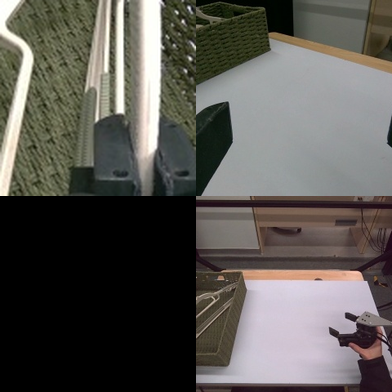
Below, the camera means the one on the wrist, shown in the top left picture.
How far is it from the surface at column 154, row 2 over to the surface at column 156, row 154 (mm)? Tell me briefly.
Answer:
About 35 mm, straight-line.
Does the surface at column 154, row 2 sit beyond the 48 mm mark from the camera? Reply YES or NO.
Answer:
YES.
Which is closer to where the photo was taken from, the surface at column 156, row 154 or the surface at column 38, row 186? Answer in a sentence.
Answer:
The surface at column 156, row 154 sits closer.
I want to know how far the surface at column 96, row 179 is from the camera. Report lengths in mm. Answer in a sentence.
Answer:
I'd say 77 mm.
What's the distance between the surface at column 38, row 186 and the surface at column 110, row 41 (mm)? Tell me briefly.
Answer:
roughly 125 mm
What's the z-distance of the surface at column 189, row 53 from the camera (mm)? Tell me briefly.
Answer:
Depth: 269 mm.
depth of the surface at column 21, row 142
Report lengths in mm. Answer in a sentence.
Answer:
It's 239 mm away.
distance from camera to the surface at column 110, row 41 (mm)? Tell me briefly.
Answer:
293 mm or so.
